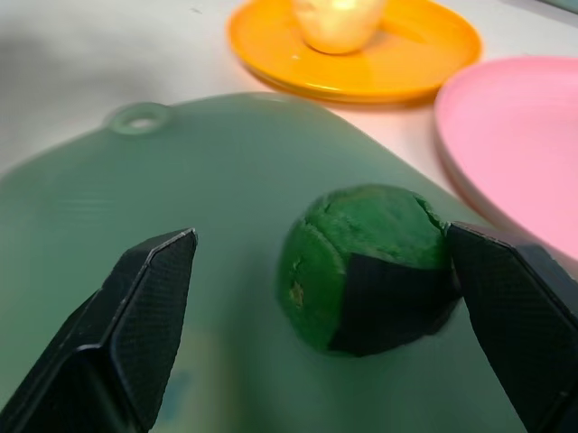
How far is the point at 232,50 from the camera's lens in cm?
29.8

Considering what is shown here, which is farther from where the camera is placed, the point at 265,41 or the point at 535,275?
the point at 265,41

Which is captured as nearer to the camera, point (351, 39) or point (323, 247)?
point (323, 247)

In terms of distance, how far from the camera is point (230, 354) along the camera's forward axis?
120mm

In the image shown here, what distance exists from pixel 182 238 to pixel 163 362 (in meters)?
0.03

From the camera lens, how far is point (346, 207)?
0.347 feet

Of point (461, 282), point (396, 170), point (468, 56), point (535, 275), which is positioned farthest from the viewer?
point (468, 56)

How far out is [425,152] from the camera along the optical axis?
211 millimetres

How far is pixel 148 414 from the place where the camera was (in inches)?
2.62

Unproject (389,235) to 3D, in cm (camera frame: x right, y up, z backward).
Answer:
(2.9, -0.5, -9.8)

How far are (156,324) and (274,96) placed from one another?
201 mm

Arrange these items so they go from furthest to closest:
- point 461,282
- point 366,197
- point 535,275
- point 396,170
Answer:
point 396,170 > point 366,197 > point 461,282 > point 535,275

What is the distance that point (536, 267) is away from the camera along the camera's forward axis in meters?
0.07

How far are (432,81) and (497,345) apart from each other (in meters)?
0.23

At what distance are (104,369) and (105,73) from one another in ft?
0.89

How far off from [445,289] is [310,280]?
38 mm

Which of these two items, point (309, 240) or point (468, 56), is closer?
point (309, 240)

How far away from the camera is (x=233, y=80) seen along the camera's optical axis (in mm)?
264

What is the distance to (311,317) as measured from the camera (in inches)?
3.99

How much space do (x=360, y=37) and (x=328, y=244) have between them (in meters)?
0.24

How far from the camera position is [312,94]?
0.782 feet

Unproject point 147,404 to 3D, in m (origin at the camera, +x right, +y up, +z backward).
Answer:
(-0.026, -0.036, -0.067)

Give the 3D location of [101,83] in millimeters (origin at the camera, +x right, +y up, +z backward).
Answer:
(-133, 96, -257)
